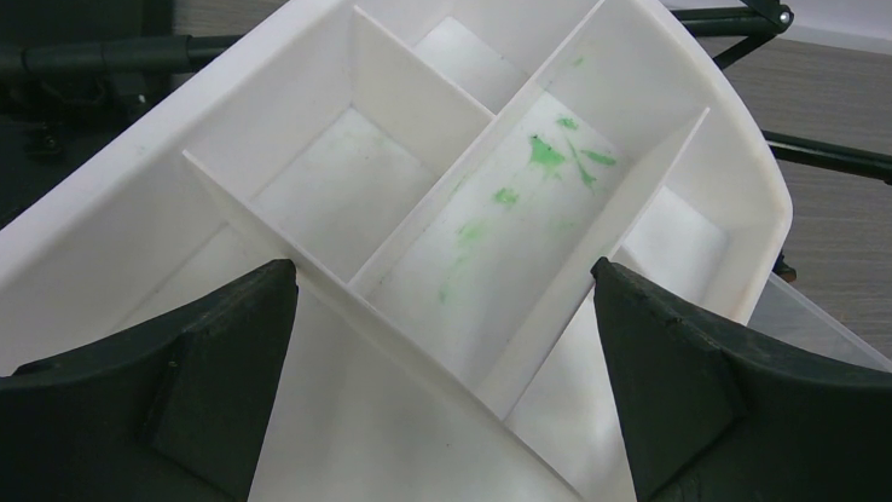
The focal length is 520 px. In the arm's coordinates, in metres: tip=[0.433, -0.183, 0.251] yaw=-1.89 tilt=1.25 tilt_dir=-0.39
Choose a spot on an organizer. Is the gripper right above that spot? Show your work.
Organizer: pixel (470, 127)
Where the gripper would land: (424, 300)
Offset right in the image ≈ 0.009 m
Offset up in the image ≈ 0.048 m
Image right, in the arm's axes = (cos(yaw), sin(yaw)) = (cos(-1.89), sin(-1.89)) = (-0.314, -0.949)
Image up, in the arm's axes = (-sin(yaw), cos(yaw)) = (0.949, -0.314)
Move = offset right · image right + offset up · image up = 0.009 · (-0.314, -0.949) + 0.048 · (0.949, -0.314) = (0.043, -0.024) m
Goal = tip + move = (0.433, -0.183) + (0.043, -0.024) = (0.476, -0.207) m
Distance to move = √(0.043² + (-0.024)²) = 0.049 m
Lined up (within 0.02 m)? 0.049 ≥ 0.02, so no
